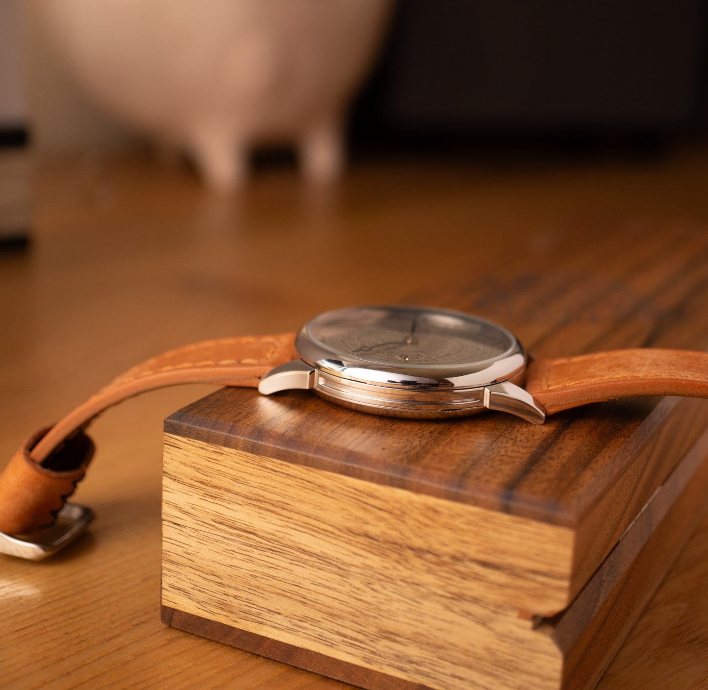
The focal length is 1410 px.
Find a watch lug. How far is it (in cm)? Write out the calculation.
Location: (513, 402)
Opposite edges: (484, 389), (545, 416)
Size in the image = sqrt((545 - 484)^2 + (416 - 389)^2) = 67 px
Physical size: about 1.1 cm
Depth = focal length * physical size / size in the image = 1410 * 1.1 / 67 = 23.1 cm
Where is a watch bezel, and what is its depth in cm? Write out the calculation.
Location: (414, 373)
Opposite edges: (297, 351), (524, 366)
Size in the image = sqrt((524 - 297)^2 + (366 - 351)^2) = 227 px
Physical size: about 3.7 cm
Depth = focal length * physical size / size in the image = 1410 * 3.7 / 227 = 23.0 cm
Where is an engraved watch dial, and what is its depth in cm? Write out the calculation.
Location: (409, 336)
Opposite edges: (307, 331), (515, 342)
Size in the image = sqrt((515 - 307)^2 + (342 - 331)^2) = 208 px
Physical size: about 3.7 cm
Depth = focal length * physical size / size in the image = 1410 * 3.7 / 208 = 25.1 cm
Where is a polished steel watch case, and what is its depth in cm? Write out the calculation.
Location: (409, 378)
Opposite edges: (269, 372), (522, 382)
Size in the image = sqrt((522 - 269)^2 + (382 - 372)^2) = 253 px
Physical size: about 4.1 cm
Depth = focal length * physical size / size in the image = 1410 * 4.1 / 253 = 22.8 cm
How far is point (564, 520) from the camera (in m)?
0.20
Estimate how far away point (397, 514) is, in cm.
21.3
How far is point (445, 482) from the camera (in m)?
0.21
